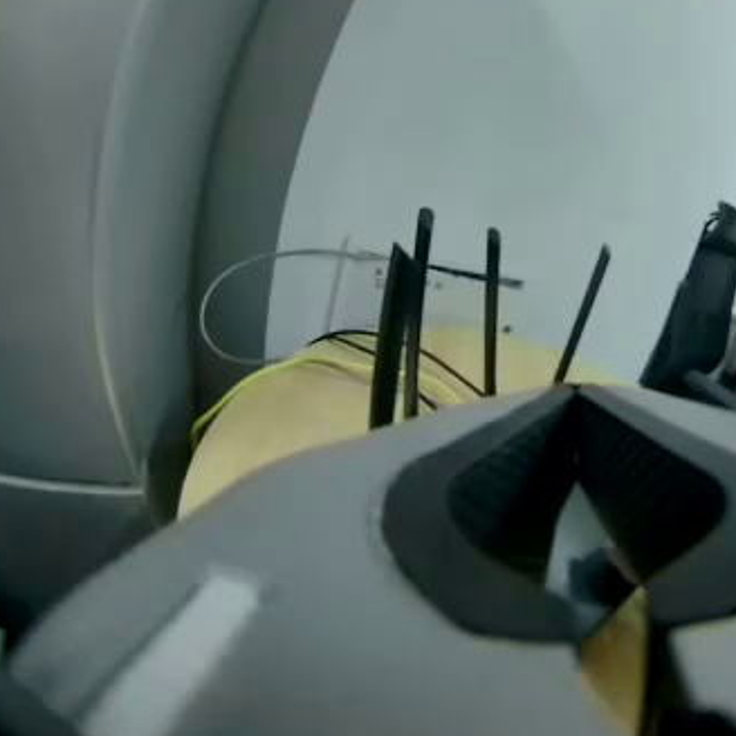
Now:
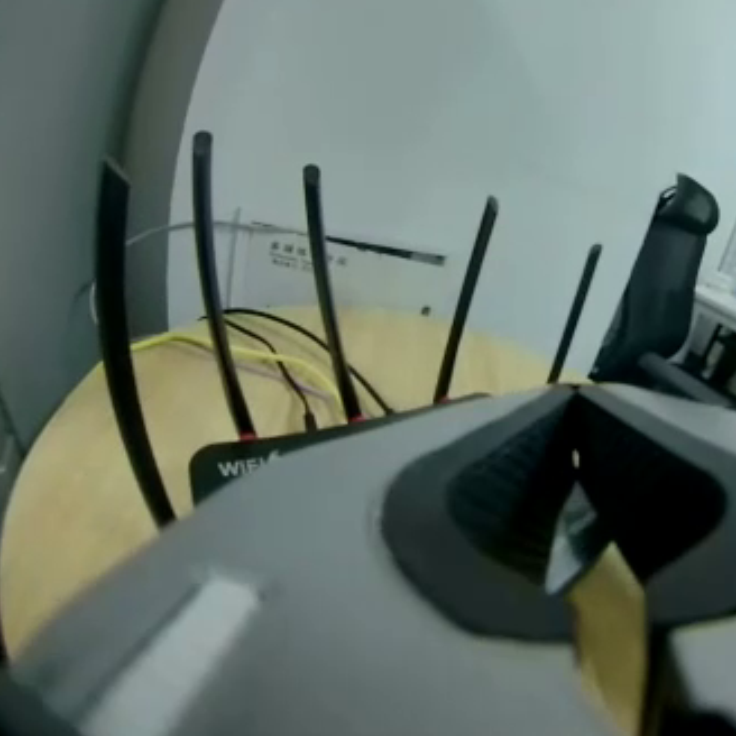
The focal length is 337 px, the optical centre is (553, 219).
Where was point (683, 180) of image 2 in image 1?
[724, 207]
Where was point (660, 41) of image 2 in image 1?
[709, 84]
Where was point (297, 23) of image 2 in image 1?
[405, 75]
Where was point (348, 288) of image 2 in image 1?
[444, 309]
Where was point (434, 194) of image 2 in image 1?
[517, 226]
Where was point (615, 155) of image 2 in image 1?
[669, 190]
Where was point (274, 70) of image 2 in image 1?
[385, 117]
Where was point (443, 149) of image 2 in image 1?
[527, 187]
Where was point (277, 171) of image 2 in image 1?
[384, 206]
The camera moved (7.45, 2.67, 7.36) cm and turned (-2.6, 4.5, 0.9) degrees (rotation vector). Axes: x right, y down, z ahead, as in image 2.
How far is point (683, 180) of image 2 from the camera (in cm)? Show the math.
In image 1: (724, 207)
Lens distortion: too large to triangulate
Depth by eye ≈ 101.3 cm
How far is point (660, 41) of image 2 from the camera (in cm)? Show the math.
In image 1: (709, 84)
Lens distortion: too large to triangulate
Depth by eye ≈ 66.5 cm
